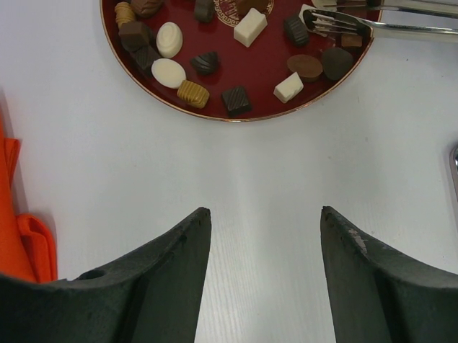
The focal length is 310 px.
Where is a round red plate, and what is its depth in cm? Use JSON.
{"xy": [254, 65], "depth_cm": 33.6}
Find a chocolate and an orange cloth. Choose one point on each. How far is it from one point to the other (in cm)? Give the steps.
Chocolate: at (235, 99), depth ≈ 31.6 cm
Orange cloth: at (6, 243), depth ≈ 29.7 cm
Offset in the image plane ≈ 26.2 cm
Depth offset = 31.6 - 29.7 = 1.9 cm
Straight-line distance = sqrt(offset in the image plane^2 + depth offset^2) = sqrt(26.2^2 + 1.9^2) = 26.3 cm
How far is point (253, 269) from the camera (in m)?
0.308
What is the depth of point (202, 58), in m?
0.316
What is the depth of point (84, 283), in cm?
6.3
